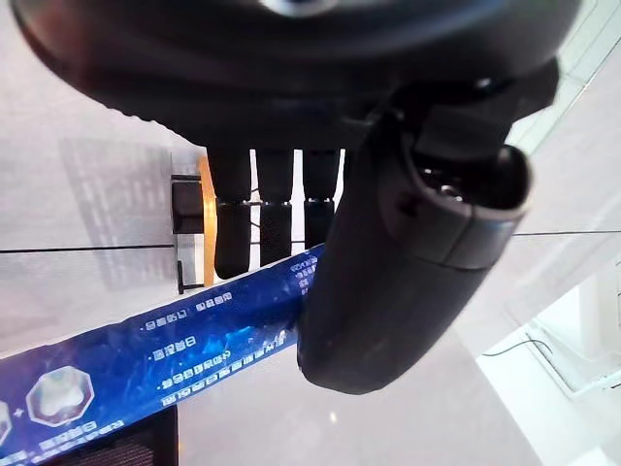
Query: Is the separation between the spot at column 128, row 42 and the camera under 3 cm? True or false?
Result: False.
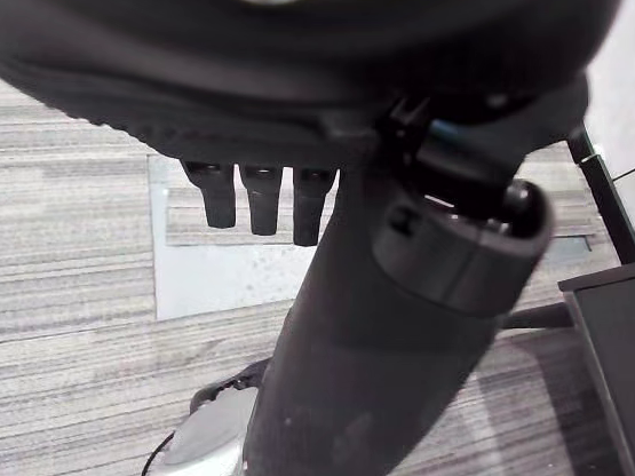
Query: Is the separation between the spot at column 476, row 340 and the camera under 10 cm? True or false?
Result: True.
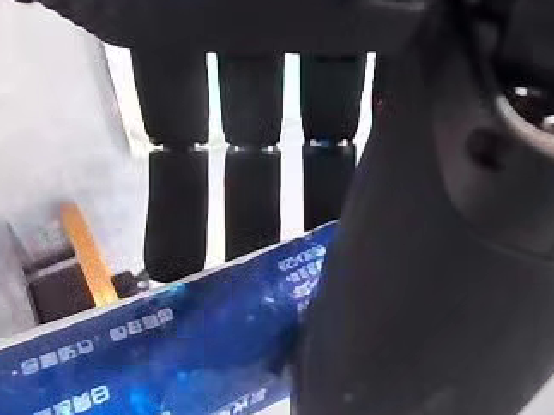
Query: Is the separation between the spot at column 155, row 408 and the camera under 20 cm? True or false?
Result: True.
